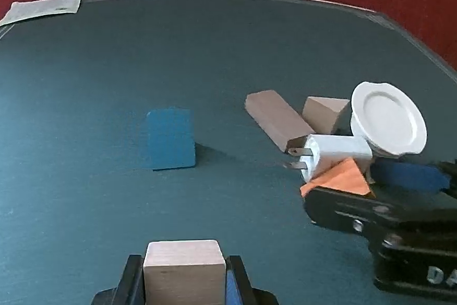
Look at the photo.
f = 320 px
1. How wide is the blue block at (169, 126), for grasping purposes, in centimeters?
I'd put it at 2.9 cm.
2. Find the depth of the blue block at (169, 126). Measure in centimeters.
Around 20.3 cm.
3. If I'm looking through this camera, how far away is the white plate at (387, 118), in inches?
Its depth is about 7.5 in.
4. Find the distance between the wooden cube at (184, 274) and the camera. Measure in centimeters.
The wooden cube at (184, 274) sits about 10.8 cm away.
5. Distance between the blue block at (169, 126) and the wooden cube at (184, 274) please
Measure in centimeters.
Approximately 11.6 cm.
